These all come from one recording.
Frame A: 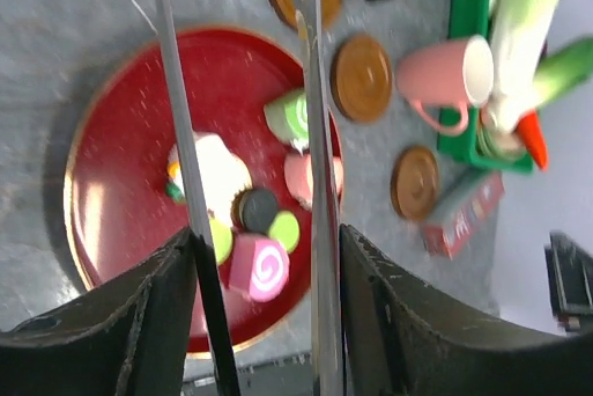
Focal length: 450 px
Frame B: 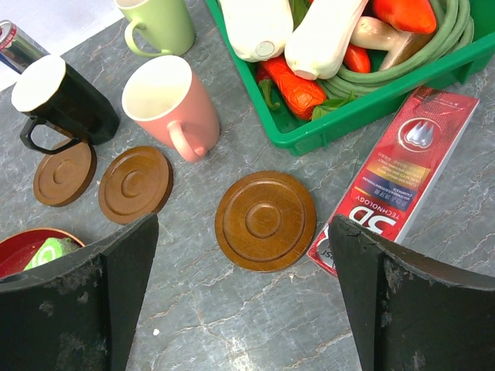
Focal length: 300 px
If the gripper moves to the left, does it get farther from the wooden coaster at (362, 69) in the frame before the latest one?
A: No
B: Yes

B: Yes

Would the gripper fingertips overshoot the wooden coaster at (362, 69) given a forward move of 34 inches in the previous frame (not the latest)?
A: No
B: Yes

B: Yes

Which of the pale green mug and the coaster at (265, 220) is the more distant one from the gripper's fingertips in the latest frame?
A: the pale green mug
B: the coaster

A: the pale green mug

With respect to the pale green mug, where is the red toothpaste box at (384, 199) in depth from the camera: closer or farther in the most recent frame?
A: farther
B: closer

B: closer

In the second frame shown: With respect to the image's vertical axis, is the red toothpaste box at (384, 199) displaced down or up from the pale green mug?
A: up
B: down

B: down

